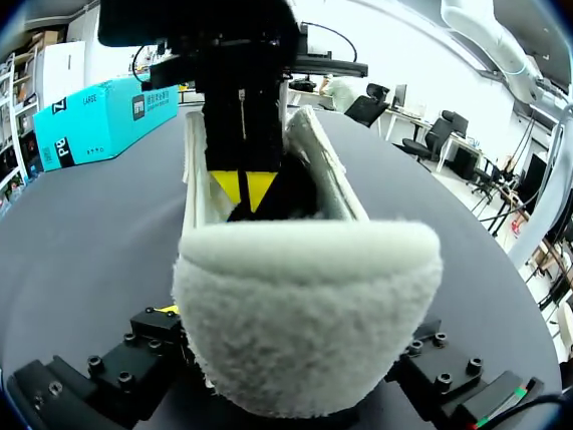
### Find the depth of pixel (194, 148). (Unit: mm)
It's 127 millimetres away.

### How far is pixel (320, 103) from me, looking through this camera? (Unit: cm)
Approximately 232.3 centimetres.

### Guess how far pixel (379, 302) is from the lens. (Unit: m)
I'd say 0.041 metres.

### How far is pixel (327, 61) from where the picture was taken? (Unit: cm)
It's roughly 9.0 centimetres from the lens.

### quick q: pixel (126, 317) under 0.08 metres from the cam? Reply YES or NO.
NO

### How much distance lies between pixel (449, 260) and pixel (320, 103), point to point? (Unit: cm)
About 257.3 centimetres.

